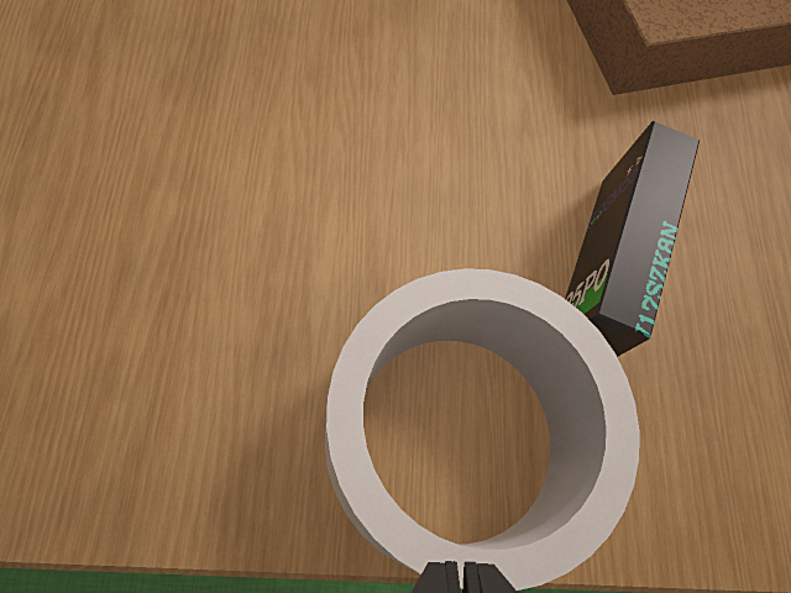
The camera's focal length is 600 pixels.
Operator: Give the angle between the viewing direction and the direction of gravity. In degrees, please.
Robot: 22°
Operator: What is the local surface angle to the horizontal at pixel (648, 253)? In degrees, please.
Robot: 0°
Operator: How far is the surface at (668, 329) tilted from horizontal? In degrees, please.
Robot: 0°
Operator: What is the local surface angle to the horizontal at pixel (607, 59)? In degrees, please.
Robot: 90°
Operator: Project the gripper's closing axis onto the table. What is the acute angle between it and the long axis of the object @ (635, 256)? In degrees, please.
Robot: 69°
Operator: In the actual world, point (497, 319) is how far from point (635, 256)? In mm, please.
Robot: 54 mm
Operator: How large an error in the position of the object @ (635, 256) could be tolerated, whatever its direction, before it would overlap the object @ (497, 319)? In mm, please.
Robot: 5 mm
